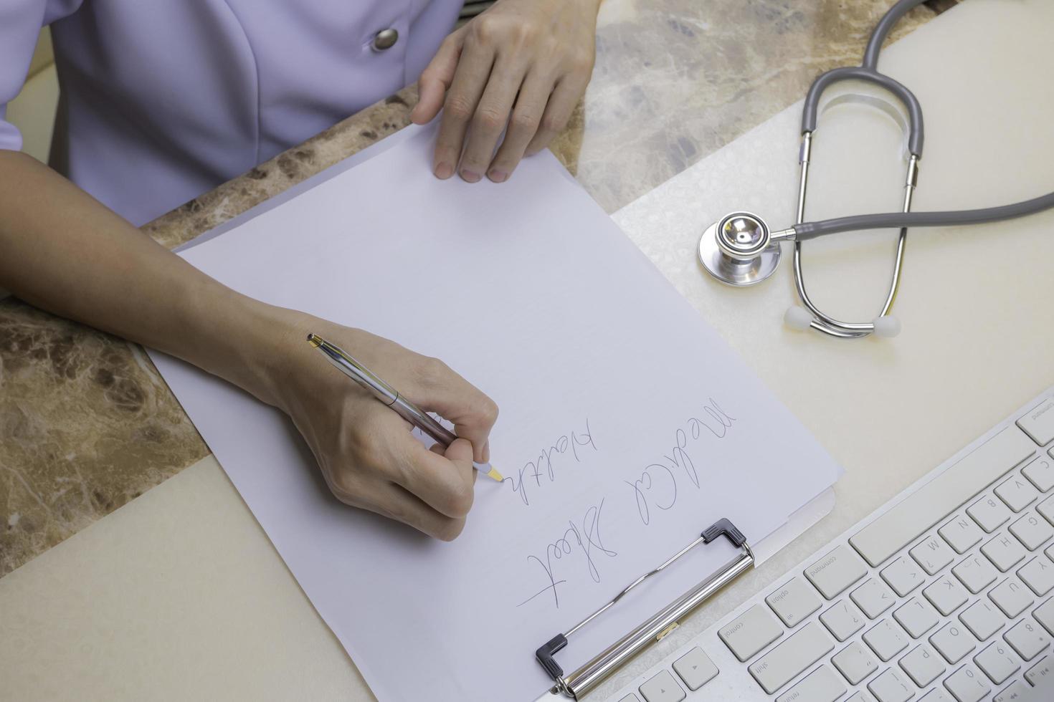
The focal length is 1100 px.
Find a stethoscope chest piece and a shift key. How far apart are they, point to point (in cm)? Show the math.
Stethoscope chest piece: at (739, 249), depth ≈ 60.0 cm
Shift key: at (791, 657), depth ≈ 51.1 cm
Offset in the image plane ≈ 19.7 cm
Depth offset = 60.0 - 51.1 = 8.9 cm
Total distance = √(offset in the image plane² + depth offset²) = √(19.7² + 8.9²) = 21.6 cm
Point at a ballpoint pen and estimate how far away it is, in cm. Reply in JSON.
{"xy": [392, 397], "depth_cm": 50.8}
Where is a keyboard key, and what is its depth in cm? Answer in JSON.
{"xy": [941, 496], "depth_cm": 54.6}
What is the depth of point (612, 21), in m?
0.700
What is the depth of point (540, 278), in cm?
60.3
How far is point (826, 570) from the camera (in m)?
0.529
